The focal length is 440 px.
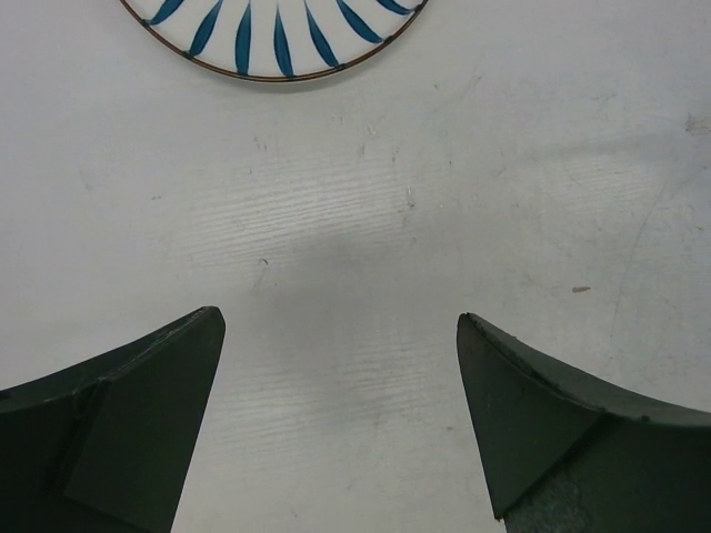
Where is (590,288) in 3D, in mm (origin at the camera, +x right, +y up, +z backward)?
(154, -11, -281)

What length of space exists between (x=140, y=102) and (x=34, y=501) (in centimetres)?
24.1

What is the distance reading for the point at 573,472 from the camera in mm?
71

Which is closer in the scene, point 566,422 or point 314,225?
point 566,422

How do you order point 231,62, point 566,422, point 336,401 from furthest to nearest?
point 336,401
point 231,62
point 566,422

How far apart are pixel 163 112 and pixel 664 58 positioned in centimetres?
31.2

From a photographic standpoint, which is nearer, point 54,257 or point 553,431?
point 553,431

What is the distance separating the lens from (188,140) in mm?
256

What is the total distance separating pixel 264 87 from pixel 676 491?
0.262 meters

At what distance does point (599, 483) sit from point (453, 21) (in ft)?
0.890

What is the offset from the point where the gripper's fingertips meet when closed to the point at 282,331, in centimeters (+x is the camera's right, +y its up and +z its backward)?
(-3.8, -2.0, -11.9)

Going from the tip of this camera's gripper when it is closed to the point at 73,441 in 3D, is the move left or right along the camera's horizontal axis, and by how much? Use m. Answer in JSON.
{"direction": "left", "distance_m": 0.042}

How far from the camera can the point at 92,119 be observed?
0.823 feet

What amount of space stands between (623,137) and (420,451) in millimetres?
240

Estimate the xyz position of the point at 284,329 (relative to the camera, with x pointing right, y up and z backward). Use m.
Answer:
(-0.042, -0.035, -0.268)

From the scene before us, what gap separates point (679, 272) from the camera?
0.934 feet

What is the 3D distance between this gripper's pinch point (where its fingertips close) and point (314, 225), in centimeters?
12.5

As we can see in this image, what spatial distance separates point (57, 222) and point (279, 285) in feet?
0.442

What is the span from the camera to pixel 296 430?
0.273 metres

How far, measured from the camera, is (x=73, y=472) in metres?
0.072

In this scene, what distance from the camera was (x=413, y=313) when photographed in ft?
0.898

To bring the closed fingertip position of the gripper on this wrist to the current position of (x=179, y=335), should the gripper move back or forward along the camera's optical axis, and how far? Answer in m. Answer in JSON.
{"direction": "back", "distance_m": 0.035}

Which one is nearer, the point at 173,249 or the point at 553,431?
the point at 553,431

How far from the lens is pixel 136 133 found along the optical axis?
253 millimetres

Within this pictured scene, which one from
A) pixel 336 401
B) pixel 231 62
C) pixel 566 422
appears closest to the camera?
pixel 566 422

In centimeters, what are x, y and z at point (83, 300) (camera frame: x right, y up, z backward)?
(-16.0, -1.7, -25.8)

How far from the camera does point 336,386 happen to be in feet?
0.896
